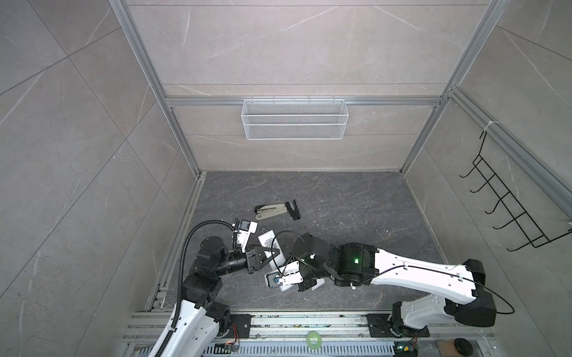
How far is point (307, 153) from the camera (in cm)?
117.6
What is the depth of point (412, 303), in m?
0.601
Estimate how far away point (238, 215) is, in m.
1.053
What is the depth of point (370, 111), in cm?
99.0
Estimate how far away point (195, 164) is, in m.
1.205
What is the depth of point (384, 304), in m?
0.804
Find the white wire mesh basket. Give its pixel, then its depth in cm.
(324, 121), 89.9 cm
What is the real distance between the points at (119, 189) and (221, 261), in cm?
44.8
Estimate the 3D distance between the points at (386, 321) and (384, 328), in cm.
2.4
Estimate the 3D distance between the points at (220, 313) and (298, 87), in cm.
86.9
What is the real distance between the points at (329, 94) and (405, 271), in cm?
75.9
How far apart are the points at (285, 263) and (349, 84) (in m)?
0.748
